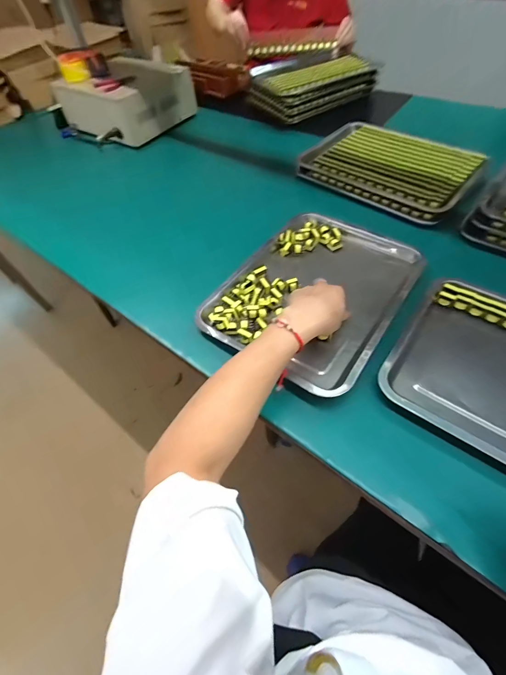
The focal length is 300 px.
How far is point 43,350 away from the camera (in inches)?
59.11

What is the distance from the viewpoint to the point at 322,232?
63.3 centimetres

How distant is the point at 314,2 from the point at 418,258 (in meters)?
1.264

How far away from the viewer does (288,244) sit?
1.999ft

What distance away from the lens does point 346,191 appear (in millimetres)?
735

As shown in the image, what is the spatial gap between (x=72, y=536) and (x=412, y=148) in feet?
6.874

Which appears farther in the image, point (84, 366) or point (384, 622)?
point (84, 366)

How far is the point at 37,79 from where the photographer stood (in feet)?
3.786

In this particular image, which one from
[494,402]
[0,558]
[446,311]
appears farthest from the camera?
[0,558]

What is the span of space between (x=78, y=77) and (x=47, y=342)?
1083mm

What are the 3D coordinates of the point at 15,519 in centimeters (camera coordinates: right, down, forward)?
(-112.3, 86.2, 142.9)

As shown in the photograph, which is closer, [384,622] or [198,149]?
[384,622]

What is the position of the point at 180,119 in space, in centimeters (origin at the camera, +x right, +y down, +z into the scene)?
(-24.2, -72.5, 100.2)

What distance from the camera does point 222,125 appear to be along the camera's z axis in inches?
40.98

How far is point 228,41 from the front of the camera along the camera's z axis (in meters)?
1.241

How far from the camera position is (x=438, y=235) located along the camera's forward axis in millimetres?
640

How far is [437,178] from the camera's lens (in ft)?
2.214

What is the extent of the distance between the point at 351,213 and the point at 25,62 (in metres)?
1.315

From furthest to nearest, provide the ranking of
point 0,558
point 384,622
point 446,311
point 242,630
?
point 0,558
point 446,311
point 384,622
point 242,630

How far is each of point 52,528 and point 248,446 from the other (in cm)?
119.3

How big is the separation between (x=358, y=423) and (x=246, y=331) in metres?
0.213

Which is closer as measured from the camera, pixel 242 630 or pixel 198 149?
pixel 242 630

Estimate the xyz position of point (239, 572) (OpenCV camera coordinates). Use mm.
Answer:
(-10, 166, 213)
